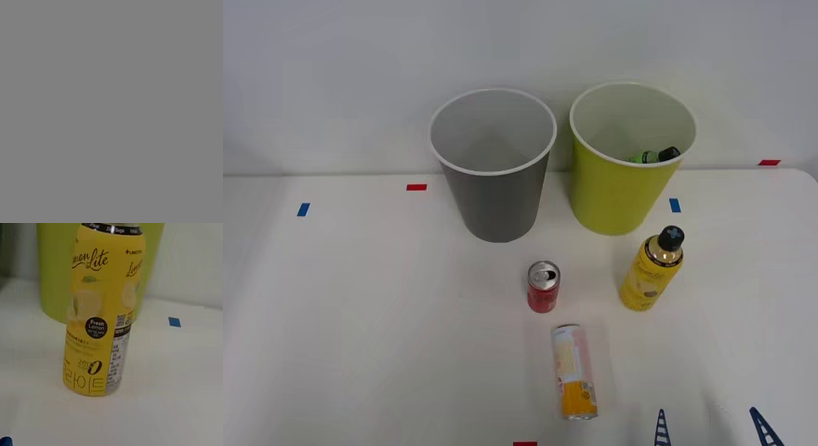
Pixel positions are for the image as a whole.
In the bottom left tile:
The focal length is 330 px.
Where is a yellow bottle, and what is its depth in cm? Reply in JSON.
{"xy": [103, 306], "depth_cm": 28.7}
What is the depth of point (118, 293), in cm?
28.3
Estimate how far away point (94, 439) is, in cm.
28.9
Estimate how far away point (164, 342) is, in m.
0.483
